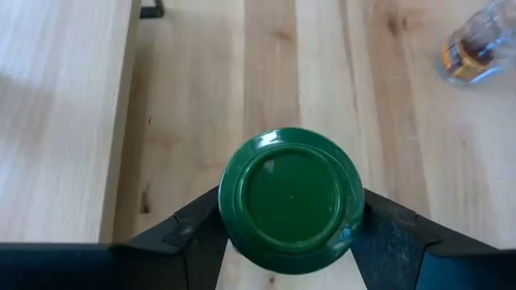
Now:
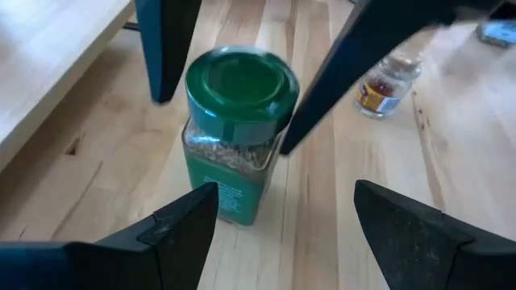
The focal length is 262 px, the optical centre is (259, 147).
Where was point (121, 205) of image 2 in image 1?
hidden
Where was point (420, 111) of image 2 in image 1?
out of view
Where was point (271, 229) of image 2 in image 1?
hidden
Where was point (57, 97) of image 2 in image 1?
[115, 174]
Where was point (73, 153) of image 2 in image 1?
[147, 211]
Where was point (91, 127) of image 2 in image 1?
[151, 174]
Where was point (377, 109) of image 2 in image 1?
[472, 80]
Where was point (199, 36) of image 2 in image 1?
[222, 6]
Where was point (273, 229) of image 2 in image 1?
hidden
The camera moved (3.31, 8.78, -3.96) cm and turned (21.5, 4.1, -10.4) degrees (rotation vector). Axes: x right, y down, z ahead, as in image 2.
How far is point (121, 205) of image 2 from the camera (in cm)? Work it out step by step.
In image 1: hidden, so can't triangulate
Depth ≈ 17.5 cm
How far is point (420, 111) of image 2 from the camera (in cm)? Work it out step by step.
In image 1: out of view, so can't triangulate
Depth ≈ 26.3 cm
